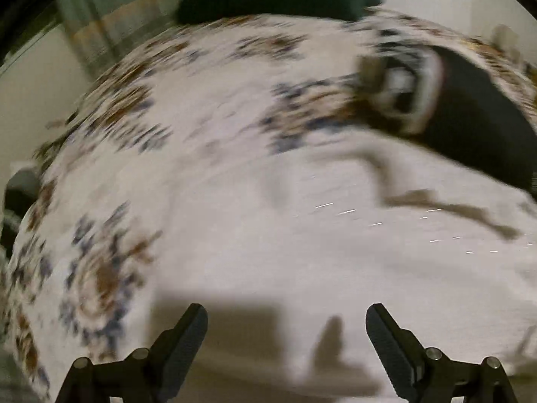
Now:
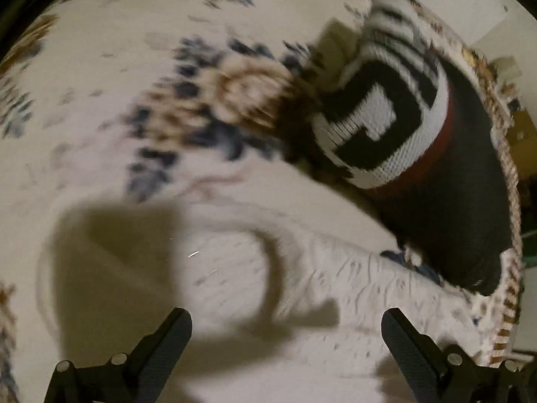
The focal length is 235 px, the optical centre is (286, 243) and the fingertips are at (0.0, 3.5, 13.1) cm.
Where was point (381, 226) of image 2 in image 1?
[446, 158]
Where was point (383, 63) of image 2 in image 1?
[390, 57]
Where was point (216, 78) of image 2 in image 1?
[307, 99]
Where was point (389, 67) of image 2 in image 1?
[396, 58]
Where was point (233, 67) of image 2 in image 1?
[316, 92]
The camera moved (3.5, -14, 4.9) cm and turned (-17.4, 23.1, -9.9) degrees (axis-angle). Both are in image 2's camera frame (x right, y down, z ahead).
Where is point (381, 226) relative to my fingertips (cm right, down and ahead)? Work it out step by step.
Same point in image 1: (446, 158)
Lens distortion: too large to triangulate
Depth ≈ 20.9 cm
Right of the camera ≈ 9.0 cm
Down from the camera ≈ -1.5 cm
Offset = (right, down, depth) - fingertips = (9.0, -1.5, 20.9) - (0.0, 3.5, 13.1) = (9.0, -5.0, 7.8) cm
Would closing now pinch that exact spot? no
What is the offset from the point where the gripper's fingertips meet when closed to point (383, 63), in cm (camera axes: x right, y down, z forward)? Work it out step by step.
Same point in image 1: (390, 57)
Lens distortion: too large to triangulate
Depth ≈ 11.3 cm
Right of the camera ≈ 6.5 cm
Down from the camera ≈ -12.1 cm
Offset = (right, down, depth) - fingertips = (6.5, -12.1, 11.3) - (0.0, 3.5, 13.1) = (6.5, -15.6, -1.8) cm
Would closing now pinch that exact spot? no
